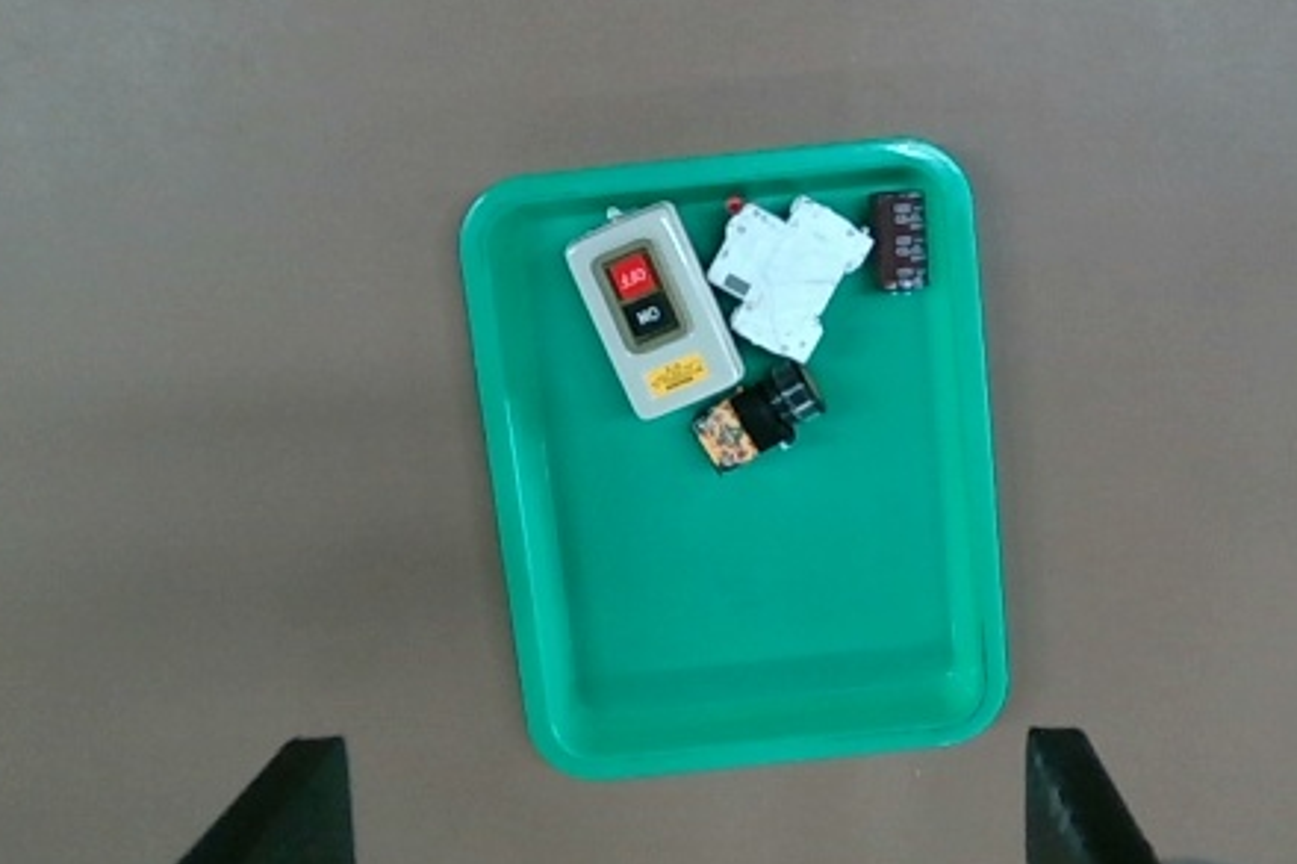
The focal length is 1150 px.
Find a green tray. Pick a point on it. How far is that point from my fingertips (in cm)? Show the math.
Where the fingertips would meet: at (695, 754), depth ≈ 16.4 cm
Green tray: at (761, 638), depth ≈ 64.8 cm
Forward = object depth - fingertip depth = 64.8 - 16.4 = 48.4 cm
Right of the fingertips ≈ 0.8 cm
Down from the fingertips ≈ 11.7 cm
Straight-line distance = sqrt(forward^2 + right^2 + down^2) = sqrt(48.4^2 + 0.8^2 + 11.7^2) = 49.8 cm
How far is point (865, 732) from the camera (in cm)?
63.5
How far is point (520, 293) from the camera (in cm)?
61.1
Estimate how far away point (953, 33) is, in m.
0.600
